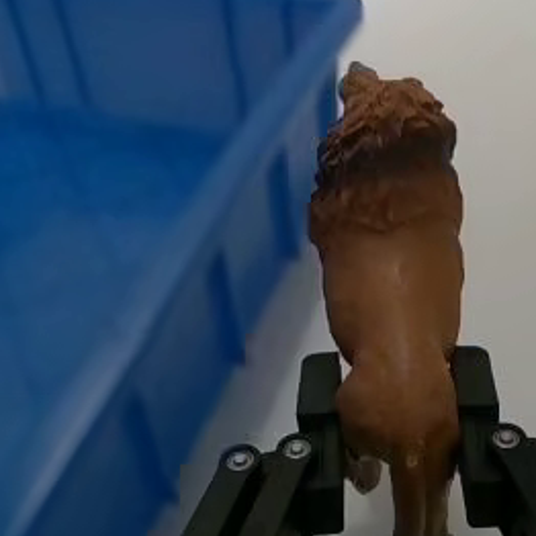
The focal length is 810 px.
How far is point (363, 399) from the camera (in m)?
0.153
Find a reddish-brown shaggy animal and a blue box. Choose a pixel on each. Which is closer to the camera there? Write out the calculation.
Reddish-brown shaggy animal: pixel (387, 199), depth ≈ 16.7 cm
Blue box: pixel (93, 129), depth ≈ 33.8 cm
Comparison: 16.7 < 33.8
Closer: reddish-brown shaggy animal
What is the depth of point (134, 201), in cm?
30.4
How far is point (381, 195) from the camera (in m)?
0.167
